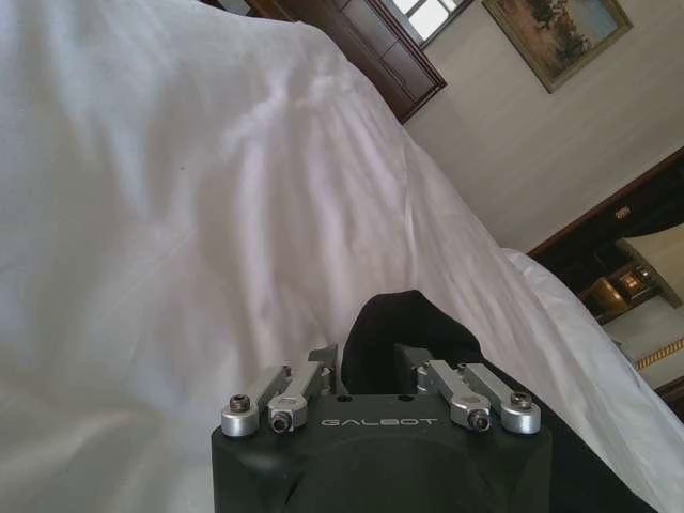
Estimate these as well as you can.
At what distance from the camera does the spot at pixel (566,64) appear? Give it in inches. 113.7 in
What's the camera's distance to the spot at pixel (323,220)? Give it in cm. 33.3 cm
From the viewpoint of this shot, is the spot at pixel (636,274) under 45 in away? No
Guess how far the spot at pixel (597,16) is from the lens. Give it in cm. 274.8 cm
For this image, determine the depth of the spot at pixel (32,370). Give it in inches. 4.1 in
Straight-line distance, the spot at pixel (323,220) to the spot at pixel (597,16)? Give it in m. 3.352 m
